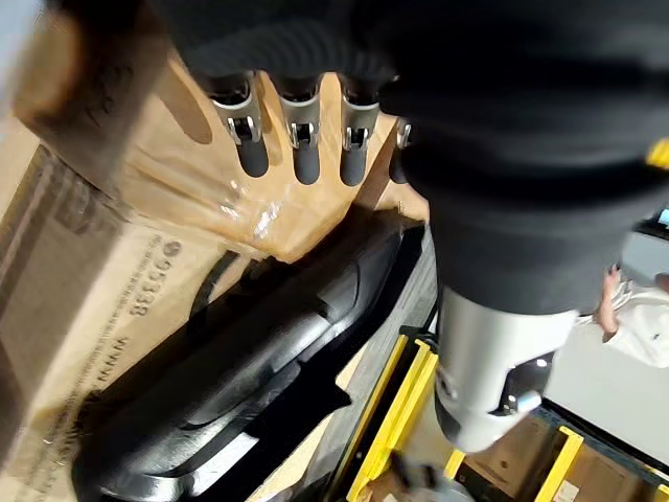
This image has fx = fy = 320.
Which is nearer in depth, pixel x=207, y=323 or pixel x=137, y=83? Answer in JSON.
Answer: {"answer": "pixel x=137, y=83"}
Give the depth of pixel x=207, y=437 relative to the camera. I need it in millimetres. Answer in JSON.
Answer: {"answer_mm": 204}
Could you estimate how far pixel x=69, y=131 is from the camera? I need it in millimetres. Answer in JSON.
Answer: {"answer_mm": 161}
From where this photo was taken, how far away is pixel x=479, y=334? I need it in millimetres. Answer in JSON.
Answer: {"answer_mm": 78}
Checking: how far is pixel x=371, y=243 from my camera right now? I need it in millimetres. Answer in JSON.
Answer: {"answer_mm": 288}
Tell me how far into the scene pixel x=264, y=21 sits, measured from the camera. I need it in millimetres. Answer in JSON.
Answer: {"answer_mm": 63}
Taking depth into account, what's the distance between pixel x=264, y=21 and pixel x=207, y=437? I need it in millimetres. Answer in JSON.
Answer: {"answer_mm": 226}
